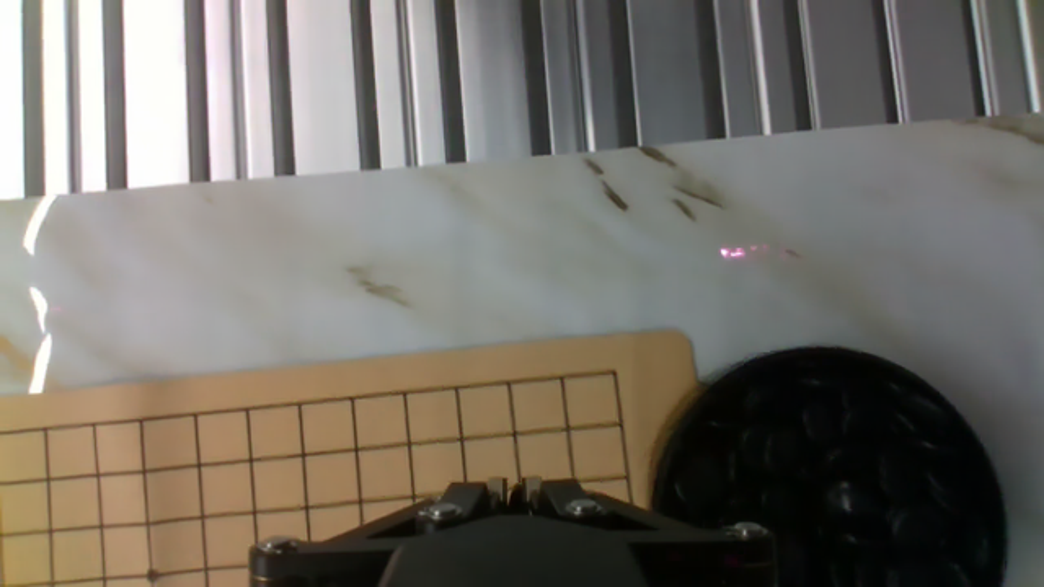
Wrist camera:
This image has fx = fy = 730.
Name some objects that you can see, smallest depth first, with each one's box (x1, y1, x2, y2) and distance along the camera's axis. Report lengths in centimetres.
- black round bowl: [652, 347, 1006, 587]; 28.1 cm
- wooden go board: [0, 333, 695, 587]; 32.9 cm

